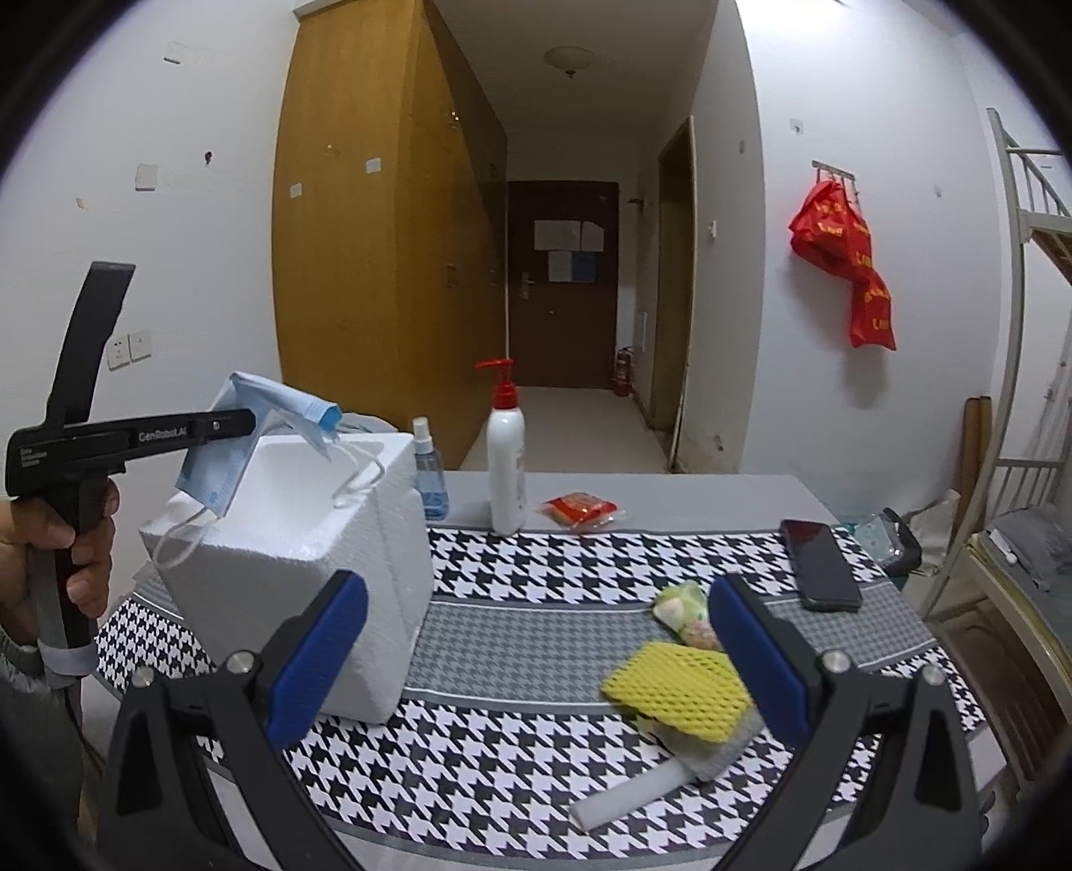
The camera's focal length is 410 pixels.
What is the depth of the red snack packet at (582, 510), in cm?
53.3
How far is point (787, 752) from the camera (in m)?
0.199
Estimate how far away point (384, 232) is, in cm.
125.3
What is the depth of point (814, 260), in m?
1.023
